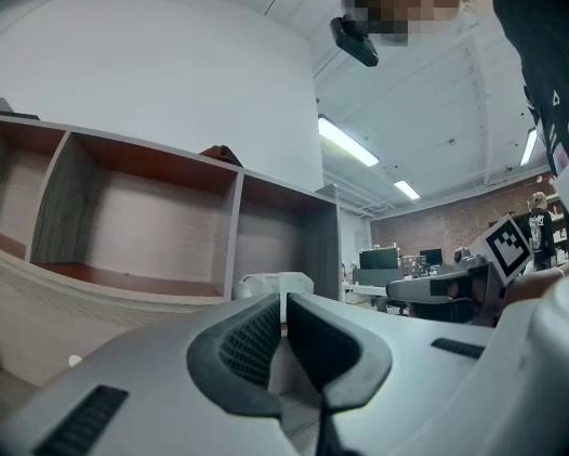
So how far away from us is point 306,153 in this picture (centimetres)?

59.3 cm from the camera.

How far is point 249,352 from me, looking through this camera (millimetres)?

Depth: 74 mm.

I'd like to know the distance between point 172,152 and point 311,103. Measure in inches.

Close to 30.7 in.

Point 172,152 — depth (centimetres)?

21.1 cm.

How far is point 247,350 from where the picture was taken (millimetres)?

I'd estimate 73 mm.

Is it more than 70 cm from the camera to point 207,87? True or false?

false

